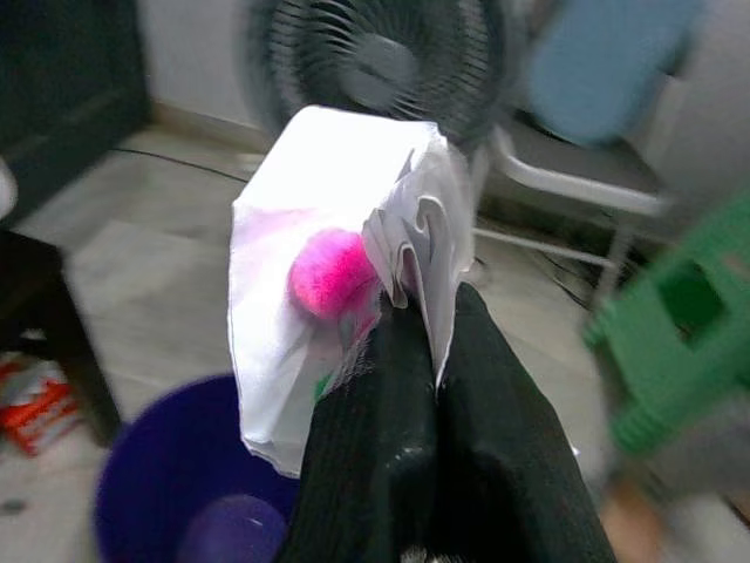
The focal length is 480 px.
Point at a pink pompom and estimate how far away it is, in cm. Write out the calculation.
Location: (332, 266)
Endpoints: (301, 304), (360, 237)
Apparent size = √((360 − 301)² + (304 − 237)²) = 89 px
Physical size ≈ 2.1 cm
Distance = focal length × physical size / apparent size = 480 × 2.1 / 89 = 11.3 cm
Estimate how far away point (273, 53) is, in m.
0.435
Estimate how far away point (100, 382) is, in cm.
71.1
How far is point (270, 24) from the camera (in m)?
0.419
